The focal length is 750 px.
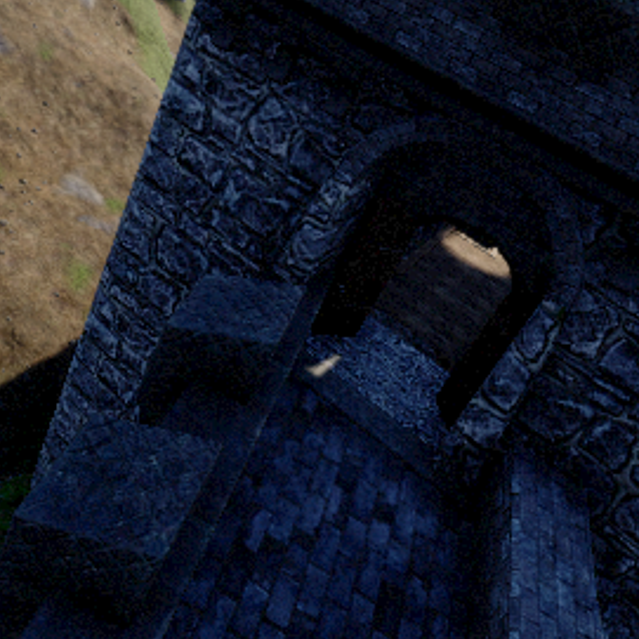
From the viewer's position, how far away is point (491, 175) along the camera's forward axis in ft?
35.2

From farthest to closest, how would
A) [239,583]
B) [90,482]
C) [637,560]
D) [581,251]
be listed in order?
[637,560] → [581,251] → [239,583] → [90,482]

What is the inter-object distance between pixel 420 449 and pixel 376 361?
1675mm

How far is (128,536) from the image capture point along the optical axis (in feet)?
19.9

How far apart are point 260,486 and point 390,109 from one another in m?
5.01

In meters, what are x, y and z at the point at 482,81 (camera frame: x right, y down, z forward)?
(1.84, -2.76, 8.65)

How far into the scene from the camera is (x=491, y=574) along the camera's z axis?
375 inches

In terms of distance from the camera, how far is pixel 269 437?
1030 cm

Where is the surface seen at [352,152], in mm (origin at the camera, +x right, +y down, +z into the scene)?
(424, -2303, 10142)

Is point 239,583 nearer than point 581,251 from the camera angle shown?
Yes

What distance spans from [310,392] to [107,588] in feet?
17.7

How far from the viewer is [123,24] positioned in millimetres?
39113

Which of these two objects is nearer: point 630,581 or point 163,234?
point 630,581

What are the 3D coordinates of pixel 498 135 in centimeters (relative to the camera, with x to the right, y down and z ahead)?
(204, -218, 887)

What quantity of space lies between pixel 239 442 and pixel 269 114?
15.5 feet

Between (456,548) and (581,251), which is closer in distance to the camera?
(581,251)

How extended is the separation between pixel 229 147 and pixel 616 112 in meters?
5.32

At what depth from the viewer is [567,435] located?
10435mm

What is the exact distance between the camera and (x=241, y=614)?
27.3 feet

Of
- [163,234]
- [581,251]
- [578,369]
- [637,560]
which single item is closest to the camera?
[581,251]

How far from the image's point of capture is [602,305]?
31.4 ft

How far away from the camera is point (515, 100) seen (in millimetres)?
8574

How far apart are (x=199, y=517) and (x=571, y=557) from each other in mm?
4449
